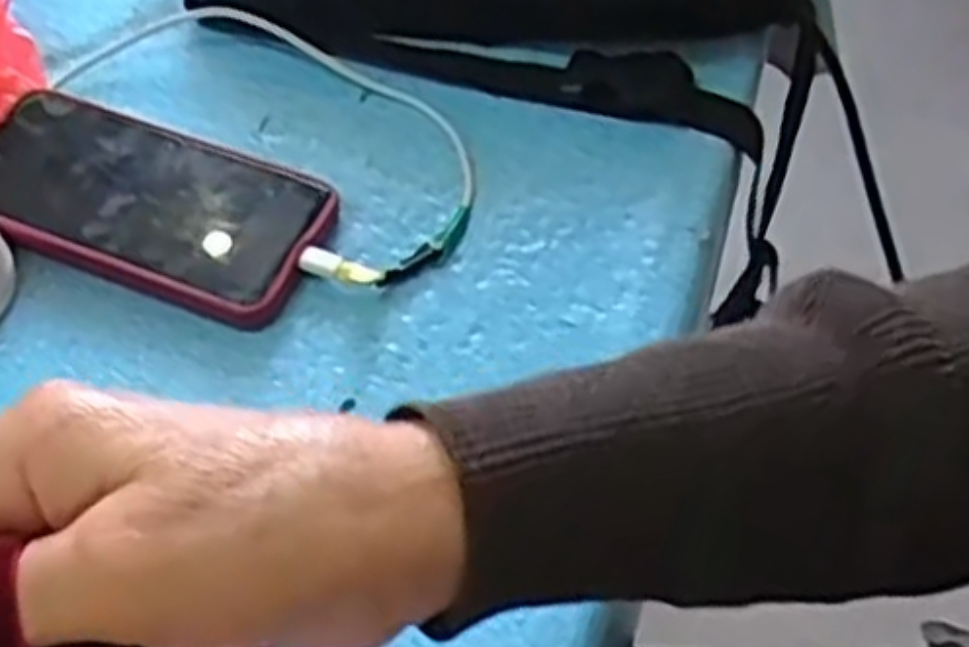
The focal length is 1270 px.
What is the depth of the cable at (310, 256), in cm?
56.9
